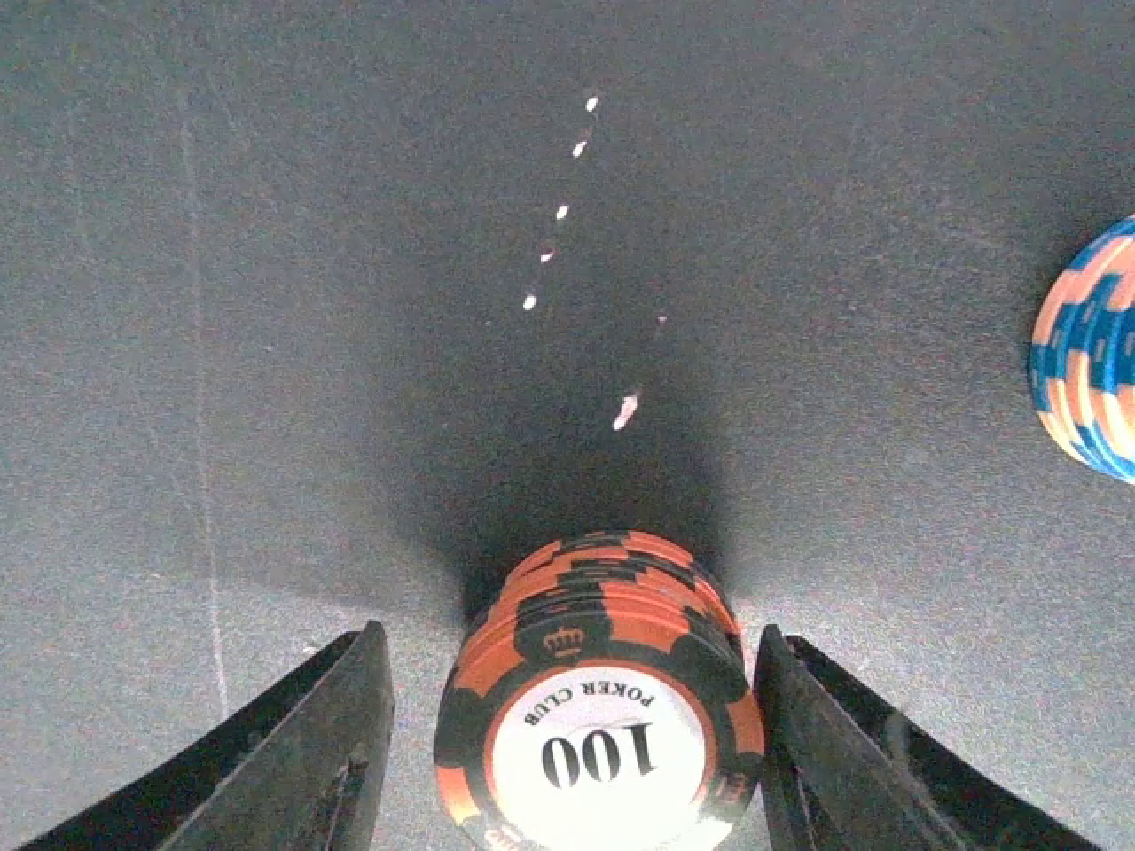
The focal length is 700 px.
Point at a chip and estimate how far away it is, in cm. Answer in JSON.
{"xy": [600, 727], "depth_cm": 7.9}
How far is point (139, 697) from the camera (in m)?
0.110
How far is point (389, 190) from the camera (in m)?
0.092
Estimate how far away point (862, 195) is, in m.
0.093
